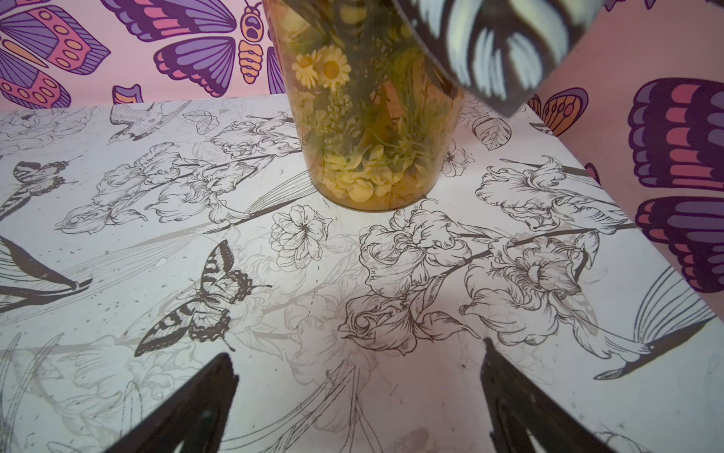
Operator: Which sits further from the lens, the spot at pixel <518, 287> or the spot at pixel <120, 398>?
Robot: The more distant is the spot at pixel <518, 287>.
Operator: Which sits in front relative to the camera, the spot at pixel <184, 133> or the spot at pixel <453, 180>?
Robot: It looks like the spot at pixel <453, 180> is nearer.
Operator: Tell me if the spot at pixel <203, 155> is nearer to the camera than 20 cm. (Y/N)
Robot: N
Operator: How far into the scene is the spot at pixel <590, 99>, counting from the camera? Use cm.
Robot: About 29.9 cm.
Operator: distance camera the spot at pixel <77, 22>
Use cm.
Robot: About 33.2 cm from the camera.
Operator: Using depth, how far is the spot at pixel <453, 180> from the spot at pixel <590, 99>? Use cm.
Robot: About 20.2 cm apart.
